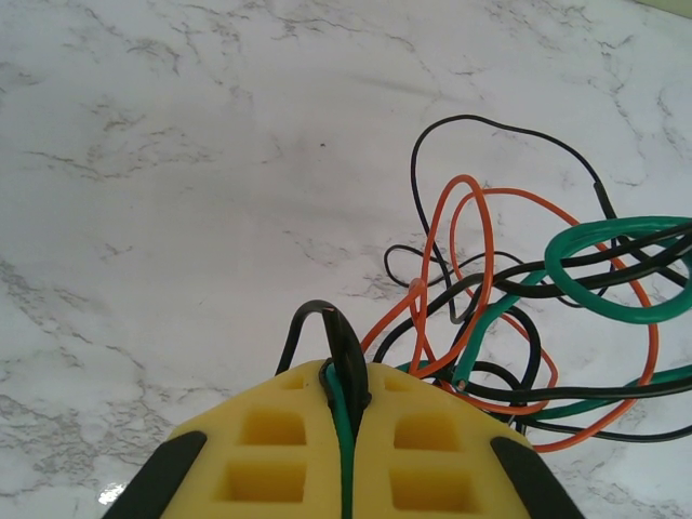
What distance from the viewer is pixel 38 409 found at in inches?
7.31

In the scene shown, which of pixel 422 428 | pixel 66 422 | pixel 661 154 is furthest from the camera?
pixel 661 154

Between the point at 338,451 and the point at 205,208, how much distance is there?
171 millimetres

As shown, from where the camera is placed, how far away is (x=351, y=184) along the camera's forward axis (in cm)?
22.7

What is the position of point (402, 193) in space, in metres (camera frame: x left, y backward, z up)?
(-0.032, -0.233, 0.036)

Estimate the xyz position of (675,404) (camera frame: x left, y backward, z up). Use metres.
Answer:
(-0.207, -0.261, -0.091)

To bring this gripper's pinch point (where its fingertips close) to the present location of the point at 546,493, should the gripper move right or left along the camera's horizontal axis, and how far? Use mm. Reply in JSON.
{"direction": "right", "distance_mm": 24}

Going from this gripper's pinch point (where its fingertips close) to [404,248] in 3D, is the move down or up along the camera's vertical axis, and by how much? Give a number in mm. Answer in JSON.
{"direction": "up", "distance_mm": 36}

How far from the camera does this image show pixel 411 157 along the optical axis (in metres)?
0.236

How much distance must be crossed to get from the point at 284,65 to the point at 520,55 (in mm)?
146

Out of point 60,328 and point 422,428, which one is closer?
point 422,428

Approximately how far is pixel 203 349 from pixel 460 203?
156 millimetres

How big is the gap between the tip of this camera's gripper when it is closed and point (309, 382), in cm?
1.6

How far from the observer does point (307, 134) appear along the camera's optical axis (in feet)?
0.734

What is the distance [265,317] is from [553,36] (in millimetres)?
247

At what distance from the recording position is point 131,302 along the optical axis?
0.649 ft

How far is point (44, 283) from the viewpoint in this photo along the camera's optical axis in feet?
0.625

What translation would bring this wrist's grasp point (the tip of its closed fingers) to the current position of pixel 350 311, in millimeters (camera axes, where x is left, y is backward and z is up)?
(-3, -126, 2)

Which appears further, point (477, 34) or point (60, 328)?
point (477, 34)

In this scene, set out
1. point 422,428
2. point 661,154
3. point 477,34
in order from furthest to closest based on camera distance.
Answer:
point 661,154
point 477,34
point 422,428

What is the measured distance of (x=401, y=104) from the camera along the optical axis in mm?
237

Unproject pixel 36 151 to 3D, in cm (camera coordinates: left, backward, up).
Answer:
(14.3, -19.4, 5.0)

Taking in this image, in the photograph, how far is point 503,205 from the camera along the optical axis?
0.807ft

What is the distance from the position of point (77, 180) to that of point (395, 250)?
16.0 centimetres

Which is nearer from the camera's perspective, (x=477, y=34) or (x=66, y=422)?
(x=66, y=422)

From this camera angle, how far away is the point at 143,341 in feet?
0.648

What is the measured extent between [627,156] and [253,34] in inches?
9.51
